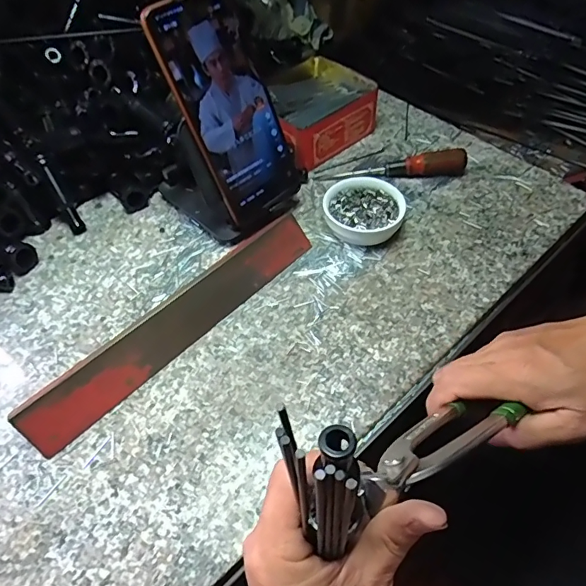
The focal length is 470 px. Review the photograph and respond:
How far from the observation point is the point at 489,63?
1.949ft

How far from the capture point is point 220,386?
343 mm

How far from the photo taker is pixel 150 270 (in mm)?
423

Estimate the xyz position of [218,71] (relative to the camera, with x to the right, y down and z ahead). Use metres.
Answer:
(-0.056, -0.169, 0.383)

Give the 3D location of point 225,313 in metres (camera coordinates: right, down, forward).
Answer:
(-0.053, 0.018, 0.385)

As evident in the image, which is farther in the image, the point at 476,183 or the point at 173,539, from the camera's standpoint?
the point at 476,183

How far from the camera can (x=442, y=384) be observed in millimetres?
283

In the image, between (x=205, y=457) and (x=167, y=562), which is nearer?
(x=167, y=562)

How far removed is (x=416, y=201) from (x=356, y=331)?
0.174m

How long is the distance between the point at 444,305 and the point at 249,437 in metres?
0.191

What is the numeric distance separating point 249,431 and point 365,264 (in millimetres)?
181

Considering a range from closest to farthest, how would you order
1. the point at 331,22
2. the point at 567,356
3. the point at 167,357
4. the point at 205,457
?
the point at 567,356 → the point at 205,457 → the point at 167,357 → the point at 331,22

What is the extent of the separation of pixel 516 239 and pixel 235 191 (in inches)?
10.20

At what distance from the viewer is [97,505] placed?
29.3 cm

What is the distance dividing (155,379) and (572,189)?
17.28 inches

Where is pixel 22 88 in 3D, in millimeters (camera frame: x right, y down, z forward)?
(-251, -190, 482)

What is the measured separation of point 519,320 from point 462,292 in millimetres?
841

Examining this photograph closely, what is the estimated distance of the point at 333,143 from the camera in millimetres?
511

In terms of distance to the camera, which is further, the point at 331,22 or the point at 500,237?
the point at 331,22

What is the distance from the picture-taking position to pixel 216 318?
14.97 inches

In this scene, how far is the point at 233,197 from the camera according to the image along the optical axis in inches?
16.24

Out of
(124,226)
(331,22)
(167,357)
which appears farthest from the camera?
(331,22)

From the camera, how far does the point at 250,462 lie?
305mm
